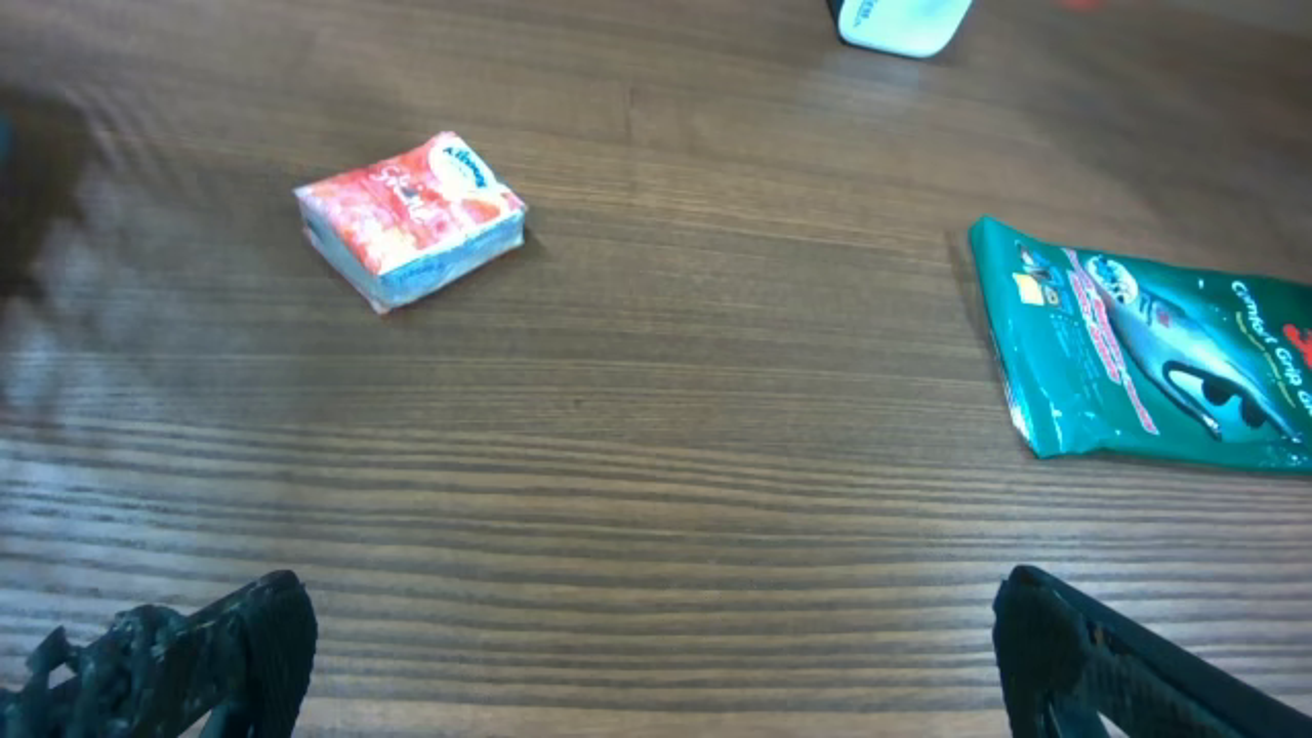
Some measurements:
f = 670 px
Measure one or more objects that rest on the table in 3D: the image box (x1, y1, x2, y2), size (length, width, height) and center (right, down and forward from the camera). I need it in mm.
red white tissue pack: [295, 133, 527, 314], [70, 54, 30], [-96, -55, 266] mm

